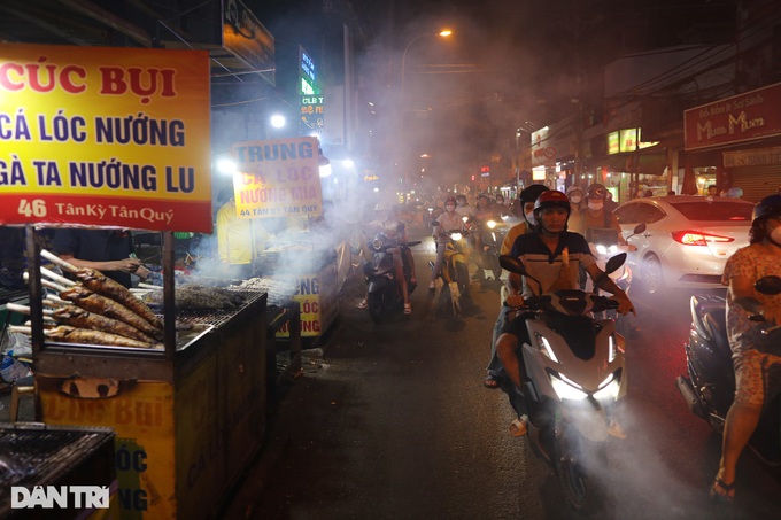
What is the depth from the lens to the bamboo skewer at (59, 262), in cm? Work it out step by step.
Opposite edges: (40, 251), (77, 271)
True span parallel to the image plane ~ 26.1 cm
Apparent span = sqrt((77 - 40)**2 + (271 - 251)**2) = 42 px
Focal length ~ 500 px
Depth = focal length * true span / apparent span = 500 * 26.1 / 42 = 310.7 cm
